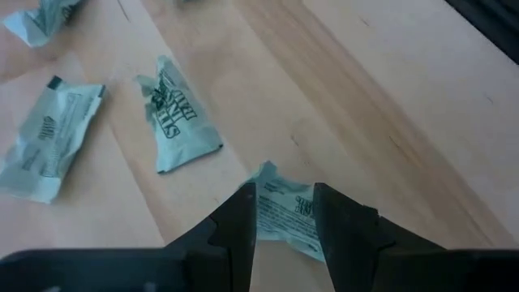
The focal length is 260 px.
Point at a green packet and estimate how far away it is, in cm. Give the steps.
Pixel: (40, 155)
Endpoints: (21, 196), (75, 85)
Size in pixels = sqrt((75 - 21)^2 + (196 - 85)^2) = 123 px
True size ≈ 5.9 cm
Distance from the camera = focal length * true size / size in pixels = 260 * 5.9 / 123 = 12.5 cm
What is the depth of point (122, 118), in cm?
13.2
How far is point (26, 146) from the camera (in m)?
0.123
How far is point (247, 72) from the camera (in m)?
0.136
